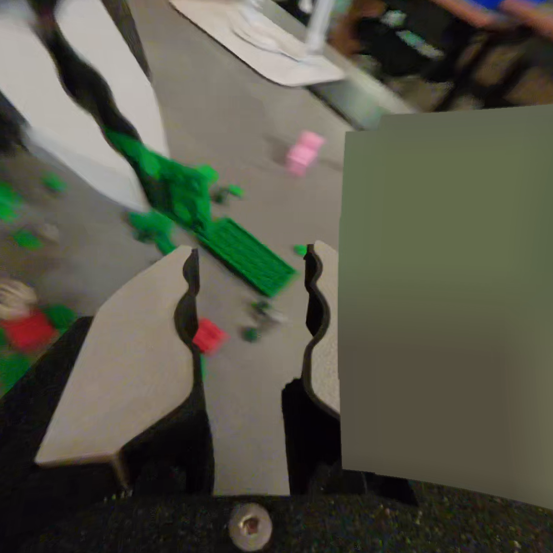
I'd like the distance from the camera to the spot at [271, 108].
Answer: Looks like 0.400 m.
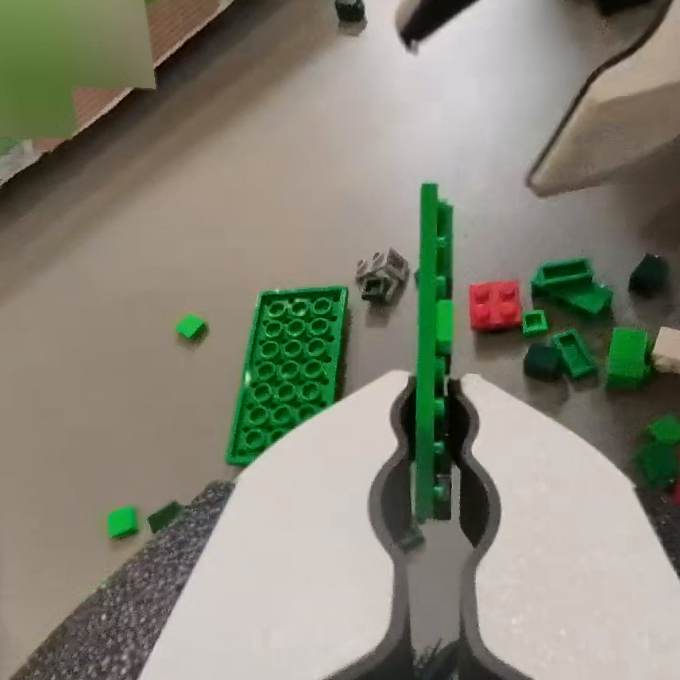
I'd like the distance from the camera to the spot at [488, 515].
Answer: Looks like 0.087 m.
